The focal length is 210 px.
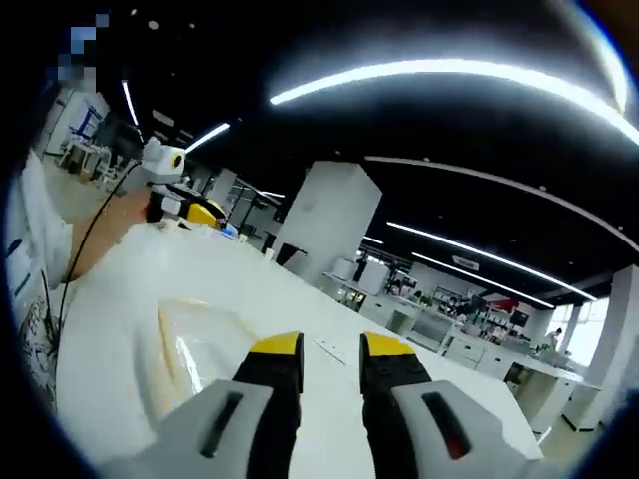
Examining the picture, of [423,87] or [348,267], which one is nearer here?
[423,87]

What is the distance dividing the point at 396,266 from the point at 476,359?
11.670 feet

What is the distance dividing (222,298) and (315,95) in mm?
2715

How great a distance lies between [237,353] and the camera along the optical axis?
1.012 ft

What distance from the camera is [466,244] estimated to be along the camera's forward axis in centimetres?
395.3

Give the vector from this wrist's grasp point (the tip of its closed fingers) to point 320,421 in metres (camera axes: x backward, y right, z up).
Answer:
(-0.095, -0.026, -0.203)

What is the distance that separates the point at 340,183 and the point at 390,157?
37.33 inches

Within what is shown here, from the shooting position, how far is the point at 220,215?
311mm

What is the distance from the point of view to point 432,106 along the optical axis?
1.657 metres

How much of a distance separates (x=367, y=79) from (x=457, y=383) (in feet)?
8.295

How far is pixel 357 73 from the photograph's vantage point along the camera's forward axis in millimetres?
1510

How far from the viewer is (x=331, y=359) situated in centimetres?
45.3

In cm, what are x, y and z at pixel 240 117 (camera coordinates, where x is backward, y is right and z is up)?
(-322.0, -174.0, 240.5)

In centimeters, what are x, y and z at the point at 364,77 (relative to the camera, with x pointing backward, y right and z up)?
(-152.4, 31.9, 157.7)

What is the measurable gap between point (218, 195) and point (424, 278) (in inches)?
222.31

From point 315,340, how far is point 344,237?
3.076 meters

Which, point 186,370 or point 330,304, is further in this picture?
point 330,304

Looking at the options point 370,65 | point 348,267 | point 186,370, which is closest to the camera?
point 186,370

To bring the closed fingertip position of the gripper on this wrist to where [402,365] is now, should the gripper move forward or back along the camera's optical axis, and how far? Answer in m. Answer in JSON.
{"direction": "back", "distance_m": 0.051}

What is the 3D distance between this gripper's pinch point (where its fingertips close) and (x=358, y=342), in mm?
606

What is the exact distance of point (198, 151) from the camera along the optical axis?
4.564m

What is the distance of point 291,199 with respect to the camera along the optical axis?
4102mm

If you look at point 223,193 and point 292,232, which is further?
point 223,193

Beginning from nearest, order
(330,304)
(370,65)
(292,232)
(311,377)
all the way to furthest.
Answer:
(311,377) < (330,304) < (370,65) < (292,232)

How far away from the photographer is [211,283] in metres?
0.555

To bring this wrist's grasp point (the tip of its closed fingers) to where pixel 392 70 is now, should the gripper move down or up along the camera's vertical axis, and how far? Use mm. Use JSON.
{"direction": "up", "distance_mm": 1572}

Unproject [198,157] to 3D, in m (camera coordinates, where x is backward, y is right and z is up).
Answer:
(-4.629, -3.690, 2.385)
